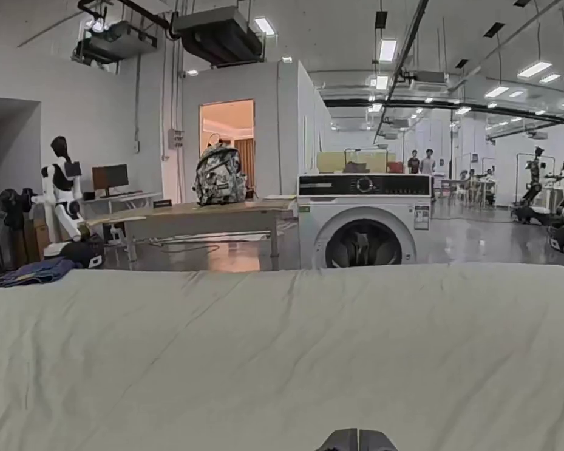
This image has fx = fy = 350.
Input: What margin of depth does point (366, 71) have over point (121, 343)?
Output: ~7.34 meters
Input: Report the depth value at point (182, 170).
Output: ~6.92 meters
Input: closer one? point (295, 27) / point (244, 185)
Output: point (244, 185)
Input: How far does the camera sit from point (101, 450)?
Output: ~0.32 meters
